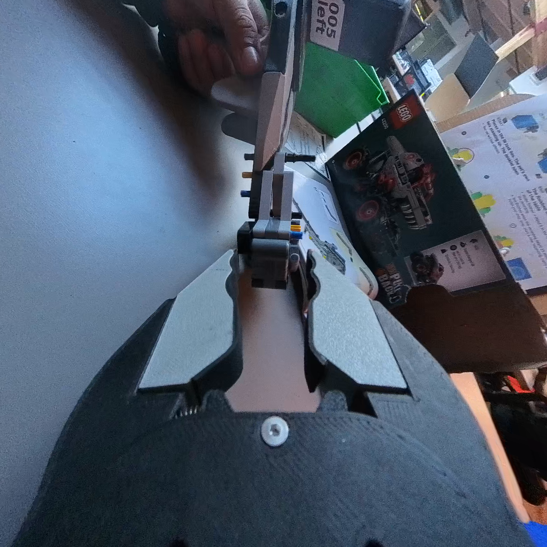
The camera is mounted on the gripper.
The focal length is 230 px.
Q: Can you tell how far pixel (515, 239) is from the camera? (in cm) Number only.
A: 33.4
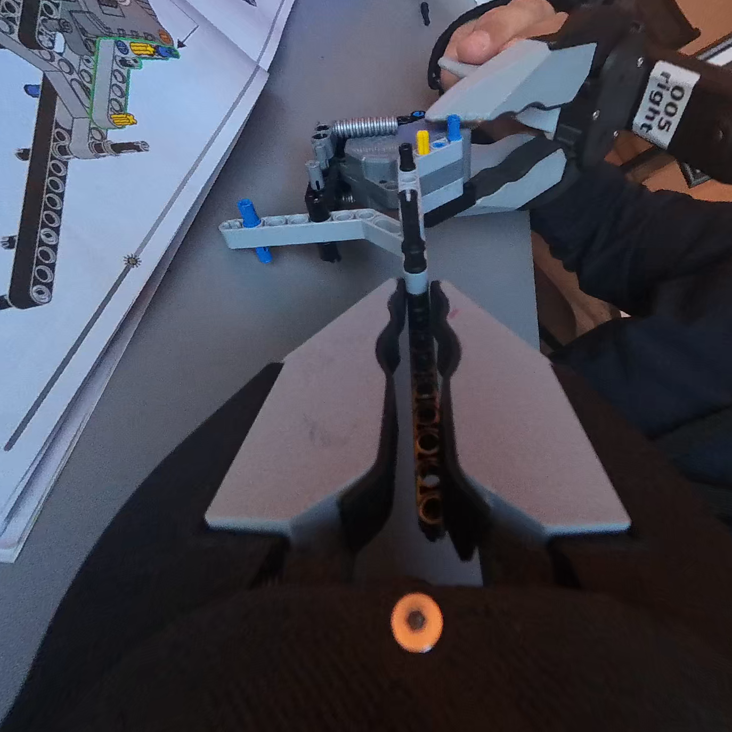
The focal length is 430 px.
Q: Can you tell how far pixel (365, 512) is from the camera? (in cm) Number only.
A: 7.5
